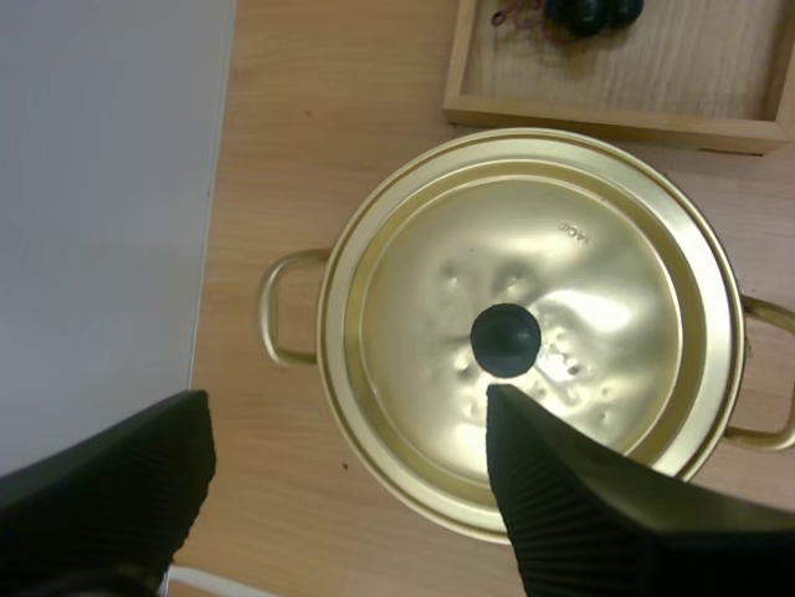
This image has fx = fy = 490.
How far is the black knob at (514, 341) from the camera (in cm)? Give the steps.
Real size ≈ 2.7 cm
Edge pixels: (470, 341), (540, 341)
Size in pixels = 540 - 470 = 70 px
Depth = focal length × real size / size in pixels = 490 × 2.7 / 70 = 18.9 cm
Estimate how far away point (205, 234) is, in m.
0.312
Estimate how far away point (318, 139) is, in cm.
29.2
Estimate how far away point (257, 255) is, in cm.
30.5
